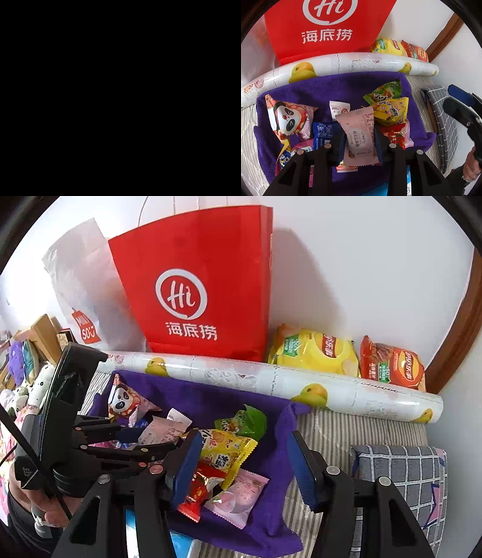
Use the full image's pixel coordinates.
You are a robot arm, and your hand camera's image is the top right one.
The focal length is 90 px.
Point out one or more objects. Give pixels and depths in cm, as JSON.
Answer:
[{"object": "purple towel", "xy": [337, 89], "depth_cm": 17.5}, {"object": "green pack", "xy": [385, 92], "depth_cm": 17.1}, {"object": "pink pack", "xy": [361, 134], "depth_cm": 10.5}, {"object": "red pack", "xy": [394, 135], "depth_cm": 13.5}]

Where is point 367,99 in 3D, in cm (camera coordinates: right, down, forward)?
(1.6, -1.1, 19.3)

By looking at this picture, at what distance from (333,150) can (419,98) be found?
0.978 ft

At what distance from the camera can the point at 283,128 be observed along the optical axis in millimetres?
78

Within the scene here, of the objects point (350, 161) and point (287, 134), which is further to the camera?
point (350, 161)

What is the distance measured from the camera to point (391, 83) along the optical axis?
164mm

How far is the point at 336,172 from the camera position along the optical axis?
0.12 meters

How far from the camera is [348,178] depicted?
0.407ft

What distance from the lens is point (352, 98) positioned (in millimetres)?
188

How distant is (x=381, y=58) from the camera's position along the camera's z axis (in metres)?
0.18

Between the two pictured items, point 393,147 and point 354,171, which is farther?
point 354,171

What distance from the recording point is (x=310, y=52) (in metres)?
0.15

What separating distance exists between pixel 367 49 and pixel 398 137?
198 mm

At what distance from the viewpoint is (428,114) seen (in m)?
0.25

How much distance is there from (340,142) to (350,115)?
1.60 inches

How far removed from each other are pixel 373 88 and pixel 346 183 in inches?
7.91

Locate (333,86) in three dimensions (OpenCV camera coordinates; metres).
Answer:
(-0.051, -0.034, 0.168)

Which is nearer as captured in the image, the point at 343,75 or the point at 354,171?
the point at 354,171
